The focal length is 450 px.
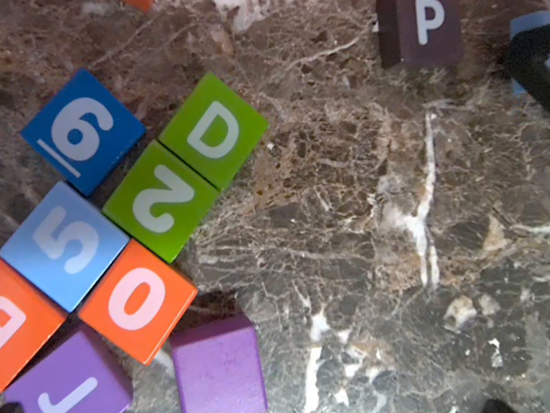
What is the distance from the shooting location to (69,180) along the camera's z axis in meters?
0.15

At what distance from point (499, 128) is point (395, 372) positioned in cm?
11.4

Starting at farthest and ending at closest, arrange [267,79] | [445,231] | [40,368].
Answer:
[445,231], [267,79], [40,368]

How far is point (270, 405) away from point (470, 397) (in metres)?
0.09

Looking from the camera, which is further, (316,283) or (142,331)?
(316,283)

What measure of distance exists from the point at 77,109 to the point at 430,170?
14.8cm

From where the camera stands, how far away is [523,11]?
21.7 centimetres

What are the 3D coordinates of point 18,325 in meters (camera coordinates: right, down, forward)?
(-0.083, 0.035, 0.145)

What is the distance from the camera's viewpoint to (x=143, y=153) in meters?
0.15

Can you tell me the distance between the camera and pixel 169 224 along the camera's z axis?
15.8cm

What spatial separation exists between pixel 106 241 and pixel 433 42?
0.480ft

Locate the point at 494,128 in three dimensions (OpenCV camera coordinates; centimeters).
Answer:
(10.1, -3.5, 21.4)

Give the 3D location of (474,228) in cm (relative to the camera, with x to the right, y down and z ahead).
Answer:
(9.0, 0.8, 21.3)

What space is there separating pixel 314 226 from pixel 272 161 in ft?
0.10

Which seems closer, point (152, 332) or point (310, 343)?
point (152, 332)

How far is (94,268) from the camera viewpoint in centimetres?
15.1

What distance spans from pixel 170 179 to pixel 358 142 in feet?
0.27

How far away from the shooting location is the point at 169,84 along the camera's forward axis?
171 mm

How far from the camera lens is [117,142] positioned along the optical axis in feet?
0.50

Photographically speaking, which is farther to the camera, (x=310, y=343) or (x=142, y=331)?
(x=310, y=343)

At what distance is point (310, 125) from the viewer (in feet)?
0.62

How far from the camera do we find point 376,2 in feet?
0.64

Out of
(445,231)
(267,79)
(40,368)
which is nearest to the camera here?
(40,368)
